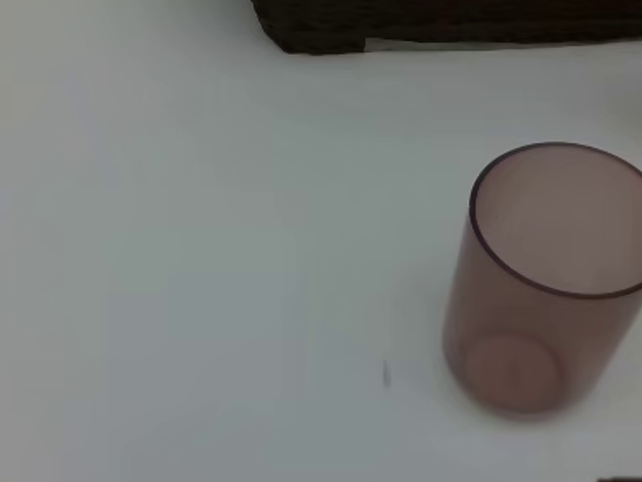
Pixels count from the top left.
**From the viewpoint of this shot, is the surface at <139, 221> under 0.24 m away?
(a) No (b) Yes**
a

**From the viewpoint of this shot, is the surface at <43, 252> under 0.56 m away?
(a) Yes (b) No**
a

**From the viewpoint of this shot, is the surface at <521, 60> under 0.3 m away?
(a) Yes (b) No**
b

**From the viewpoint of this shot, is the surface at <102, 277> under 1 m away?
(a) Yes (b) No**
a

